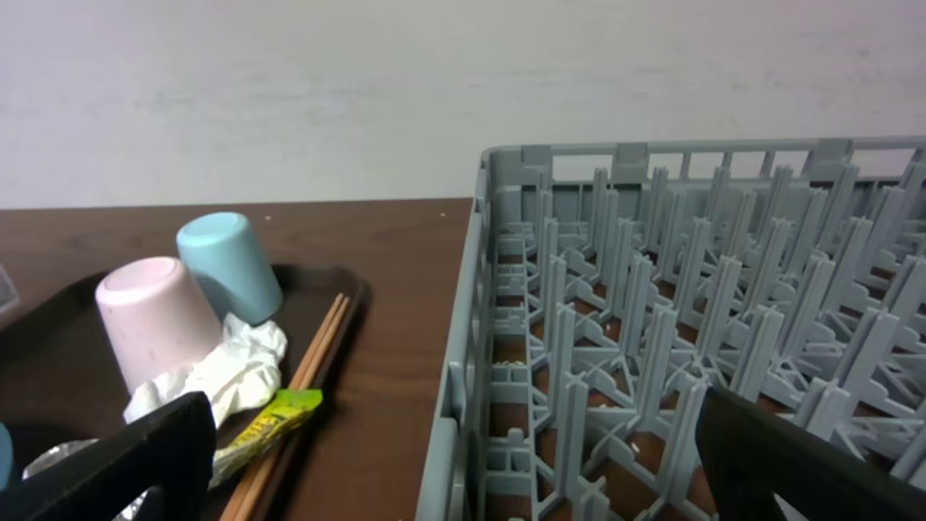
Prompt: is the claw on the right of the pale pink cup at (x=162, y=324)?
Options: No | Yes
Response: Yes

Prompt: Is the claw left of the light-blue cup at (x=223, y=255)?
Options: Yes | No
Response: No

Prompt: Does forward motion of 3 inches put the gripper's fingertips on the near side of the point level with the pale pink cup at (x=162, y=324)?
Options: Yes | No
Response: Yes

